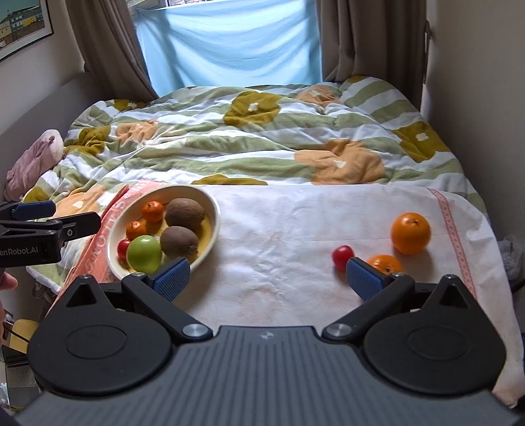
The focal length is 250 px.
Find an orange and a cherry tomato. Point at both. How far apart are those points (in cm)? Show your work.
Orange: pixel (410, 232), depth ≈ 28.2 cm
Cherry tomato: pixel (341, 255), depth ≈ 29.9 cm
Gap across the image ≈ 9.9 cm
Depth gap = 29.9 − 28.2 = 1.7 cm
Distance = √(gap across the image² + depth gap²) = √(9.9² + 1.7²) = 10.0 cm
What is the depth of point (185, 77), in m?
1.443
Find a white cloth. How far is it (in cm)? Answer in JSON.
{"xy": [266, 271], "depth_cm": 32.0}
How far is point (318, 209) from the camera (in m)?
0.386
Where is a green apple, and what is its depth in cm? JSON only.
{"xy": [144, 252], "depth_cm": 30.0}
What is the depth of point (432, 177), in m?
0.610
